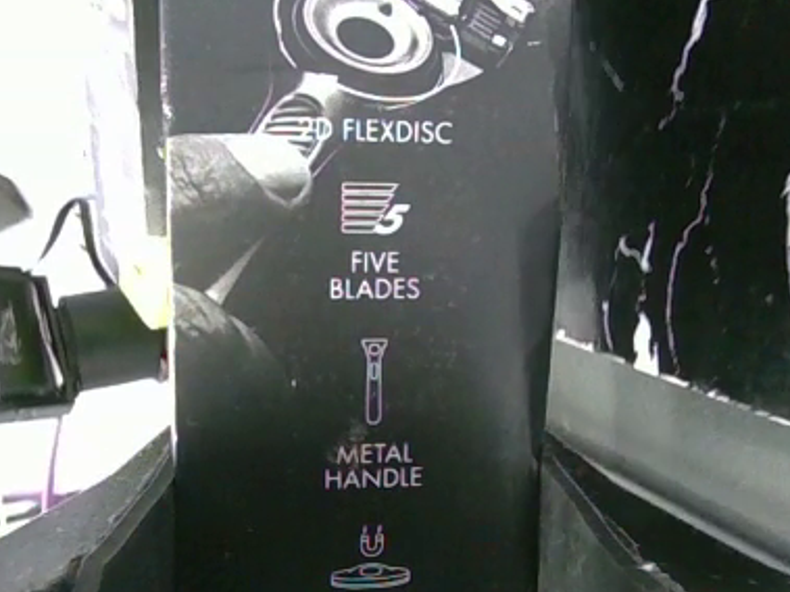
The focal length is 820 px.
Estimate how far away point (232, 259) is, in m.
0.103
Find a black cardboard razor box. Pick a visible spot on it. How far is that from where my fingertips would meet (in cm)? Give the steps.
Where the fingertips would meet: at (365, 440), depth ≈ 14.9 cm
Black cardboard razor box: at (359, 74), depth ≈ 10.3 cm
Forward = object depth − fingertip depth = 10.3 − 14.9 = -4.6 cm
Right of the fingertips ≈ 0.0 cm
Down from the fingertips ≈ -5.2 cm
Distance = √(forward² + right² + down²) = √((-4.6)² + 0.0² + (-5.2)²) = 6.9 cm
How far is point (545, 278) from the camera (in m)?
0.112
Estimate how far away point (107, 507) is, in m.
0.098
